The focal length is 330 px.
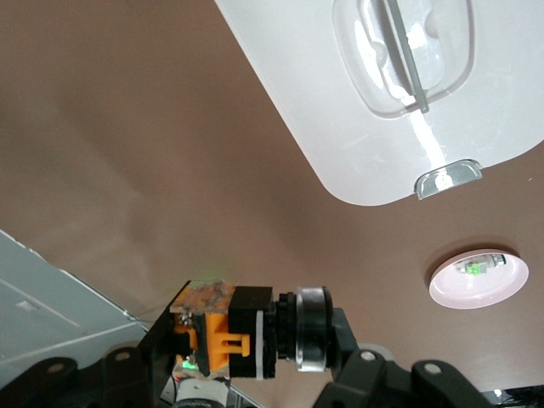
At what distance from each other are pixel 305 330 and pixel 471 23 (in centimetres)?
26.5

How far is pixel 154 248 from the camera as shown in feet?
2.166

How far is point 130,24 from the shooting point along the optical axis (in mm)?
399

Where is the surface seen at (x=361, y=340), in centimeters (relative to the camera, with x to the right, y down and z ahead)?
(22.8, 34.9, 86.1)

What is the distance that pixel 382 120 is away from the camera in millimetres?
305

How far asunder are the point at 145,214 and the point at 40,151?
19.0 centimetres

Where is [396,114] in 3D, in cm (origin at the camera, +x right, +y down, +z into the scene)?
(11.2, -8.6, 30.2)

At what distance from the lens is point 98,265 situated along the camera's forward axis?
705mm

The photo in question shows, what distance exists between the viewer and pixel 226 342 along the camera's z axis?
0.129 metres

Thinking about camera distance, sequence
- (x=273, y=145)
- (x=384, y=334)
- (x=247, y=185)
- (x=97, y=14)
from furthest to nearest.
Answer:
(x=384, y=334) → (x=247, y=185) → (x=273, y=145) → (x=97, y=14)

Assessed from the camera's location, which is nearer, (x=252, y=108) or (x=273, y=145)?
(x=252, y=108)

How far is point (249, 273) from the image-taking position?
69.8 centimetres

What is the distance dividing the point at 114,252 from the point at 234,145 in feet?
1.213

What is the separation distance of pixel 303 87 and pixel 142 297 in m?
0.669

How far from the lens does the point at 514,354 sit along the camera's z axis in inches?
34.52

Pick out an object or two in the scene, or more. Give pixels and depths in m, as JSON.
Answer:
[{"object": "orange switch", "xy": [234, 336], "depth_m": 0.126}]

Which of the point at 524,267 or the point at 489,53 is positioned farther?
the point at 524,267

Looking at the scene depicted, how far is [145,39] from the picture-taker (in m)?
0.409
